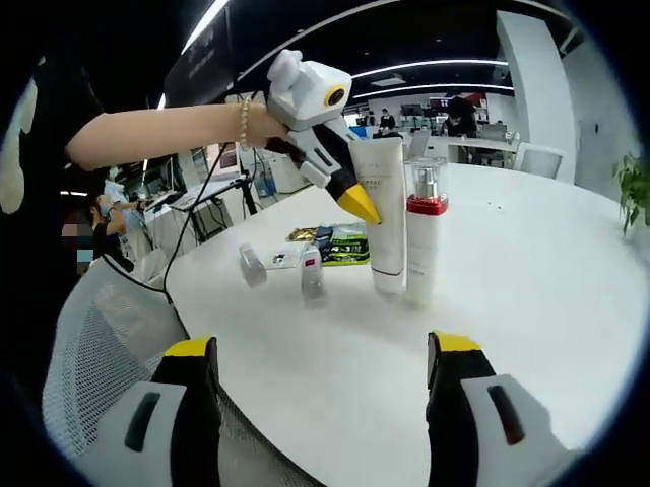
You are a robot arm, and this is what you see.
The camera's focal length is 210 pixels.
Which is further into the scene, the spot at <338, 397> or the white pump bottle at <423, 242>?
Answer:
the white pump bottle at <423, 242>
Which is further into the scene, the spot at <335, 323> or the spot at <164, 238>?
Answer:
the spot at <164, 238>
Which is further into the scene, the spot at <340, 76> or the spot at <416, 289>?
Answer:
the spot at <416, 289>
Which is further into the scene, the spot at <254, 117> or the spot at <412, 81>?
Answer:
the spot at <412, 81>
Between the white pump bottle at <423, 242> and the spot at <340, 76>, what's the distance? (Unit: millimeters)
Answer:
185 mm
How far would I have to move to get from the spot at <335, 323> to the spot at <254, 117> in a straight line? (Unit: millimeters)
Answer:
262 mm
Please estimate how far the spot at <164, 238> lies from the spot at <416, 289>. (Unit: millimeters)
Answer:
1968 mm
